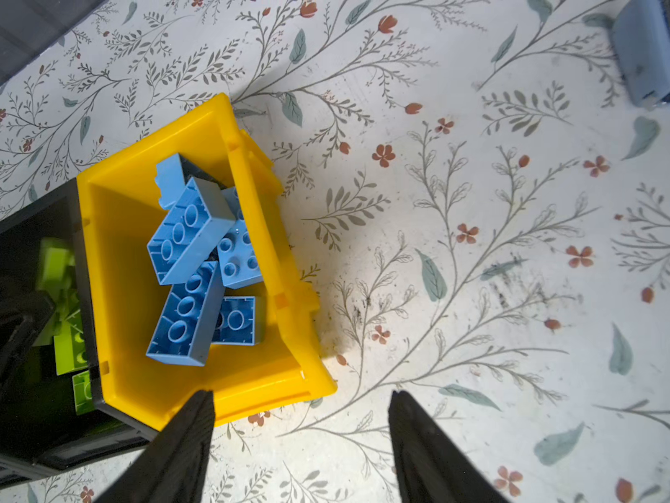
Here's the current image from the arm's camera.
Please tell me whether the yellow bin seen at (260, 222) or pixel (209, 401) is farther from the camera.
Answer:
The yellow bin seen at (260, 222).
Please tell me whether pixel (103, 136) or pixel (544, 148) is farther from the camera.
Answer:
Pixel (103, 136).
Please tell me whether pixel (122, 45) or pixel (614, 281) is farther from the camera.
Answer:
Pixel (122, 45).
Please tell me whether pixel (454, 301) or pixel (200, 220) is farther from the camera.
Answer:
Pixel (454, 301).
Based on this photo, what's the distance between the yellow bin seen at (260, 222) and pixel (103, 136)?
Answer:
Roughly 268 mm.
